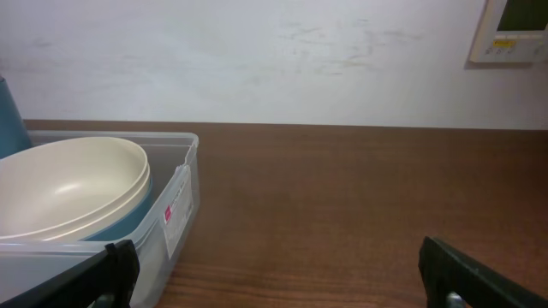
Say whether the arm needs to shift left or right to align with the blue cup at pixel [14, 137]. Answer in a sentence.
With the gripper as reference, the blue cup at pixel [14, 137] sits to the left.
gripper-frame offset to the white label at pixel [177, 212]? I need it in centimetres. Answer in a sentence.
The gripper should go 9.7 centimetres left, 10.2 centimetres down and 16.1 centimetres forward.
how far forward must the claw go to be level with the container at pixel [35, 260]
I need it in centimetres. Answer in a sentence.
The along-axis distance from the fingertips to the container at pixel [35, 260] works out to 7.8 centimetres.
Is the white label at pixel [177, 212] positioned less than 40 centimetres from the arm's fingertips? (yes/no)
yes
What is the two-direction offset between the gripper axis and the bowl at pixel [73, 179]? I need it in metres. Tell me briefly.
The gripper should go 0.252 metres left and 0.103 metres down.
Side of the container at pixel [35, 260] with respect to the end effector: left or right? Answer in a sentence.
To line up with the container at pixel [35, 260], the gripper must shift left.
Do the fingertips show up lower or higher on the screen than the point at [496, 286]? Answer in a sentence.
The fingertips are higher in the image.
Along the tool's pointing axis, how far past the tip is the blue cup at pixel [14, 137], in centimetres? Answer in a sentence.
The approach depth from the fingertips to the blue cup at pixel [14, 137] is about 22.7 centimetres.
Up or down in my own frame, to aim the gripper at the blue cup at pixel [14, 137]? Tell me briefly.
It's down in the gripper's frame.
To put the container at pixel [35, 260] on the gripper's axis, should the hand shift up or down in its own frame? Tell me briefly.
You'd move down.
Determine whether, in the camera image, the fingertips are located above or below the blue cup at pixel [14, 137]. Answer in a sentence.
In the camera image, the fingertips are below the blue cup at pixel [14, 137].
